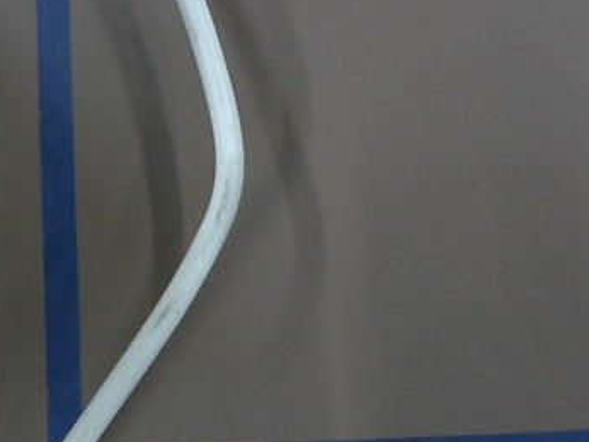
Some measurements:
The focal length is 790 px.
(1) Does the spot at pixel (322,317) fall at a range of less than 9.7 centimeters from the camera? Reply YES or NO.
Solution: NO
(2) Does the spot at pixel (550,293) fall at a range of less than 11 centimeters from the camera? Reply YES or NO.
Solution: NO
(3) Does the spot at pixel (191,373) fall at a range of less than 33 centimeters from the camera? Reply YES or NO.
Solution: YES
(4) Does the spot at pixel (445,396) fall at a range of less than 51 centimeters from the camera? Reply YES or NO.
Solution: YES
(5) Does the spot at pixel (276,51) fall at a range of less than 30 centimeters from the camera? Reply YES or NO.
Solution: YES
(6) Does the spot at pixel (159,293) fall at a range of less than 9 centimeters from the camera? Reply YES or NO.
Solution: NO
